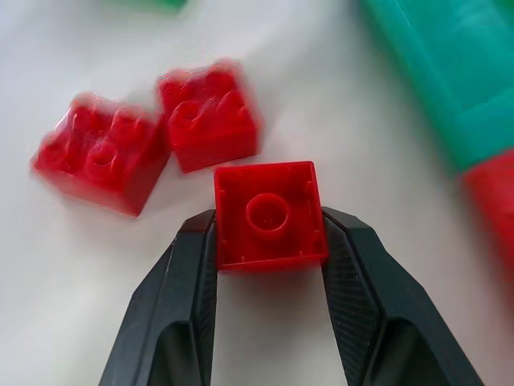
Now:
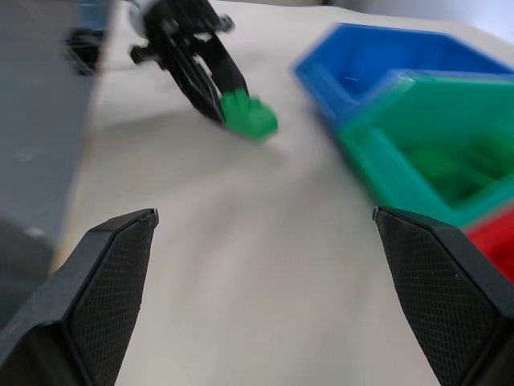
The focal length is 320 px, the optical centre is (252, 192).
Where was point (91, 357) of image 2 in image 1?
on the gripper
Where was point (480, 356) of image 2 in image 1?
on the gripper
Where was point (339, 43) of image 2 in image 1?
out of view
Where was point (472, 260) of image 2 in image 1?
on the gripper
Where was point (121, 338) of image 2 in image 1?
on the gripper
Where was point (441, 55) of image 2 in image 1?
out of view
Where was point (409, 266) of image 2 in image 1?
on the gripper
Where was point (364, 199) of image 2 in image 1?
[365, 79]
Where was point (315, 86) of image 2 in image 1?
out of view
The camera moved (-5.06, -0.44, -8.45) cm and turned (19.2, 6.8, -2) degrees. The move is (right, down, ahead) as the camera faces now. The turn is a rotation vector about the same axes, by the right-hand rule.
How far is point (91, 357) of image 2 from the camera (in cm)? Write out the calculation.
In image 1: it moves with the camera, so can't triangulate
Estimated depth ≈ 6.0 cm
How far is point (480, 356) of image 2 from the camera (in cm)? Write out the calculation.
In image 1: it moves with the camera, so can't triangulate
Estimated depth ≈ 5.9 cm
